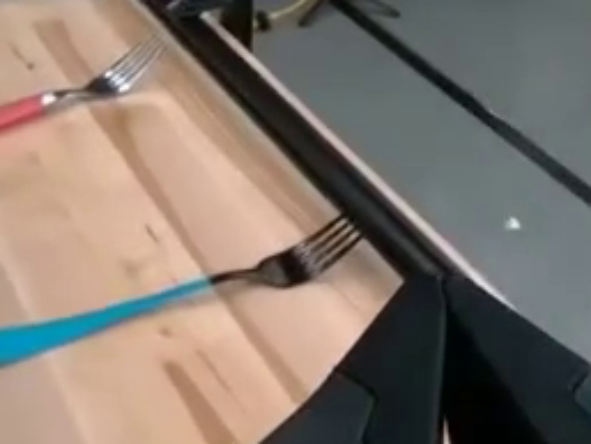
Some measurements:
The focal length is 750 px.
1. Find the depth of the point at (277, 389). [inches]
roughly 14.1 in
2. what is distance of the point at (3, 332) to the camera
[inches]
roughly 14.5 in
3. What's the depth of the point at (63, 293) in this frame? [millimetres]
roughly 392 mm
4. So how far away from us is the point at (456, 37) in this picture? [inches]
roughly 105.1 in
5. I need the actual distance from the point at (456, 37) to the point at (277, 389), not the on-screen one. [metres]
roughly 2.506 m
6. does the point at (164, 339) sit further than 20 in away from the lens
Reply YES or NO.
NO
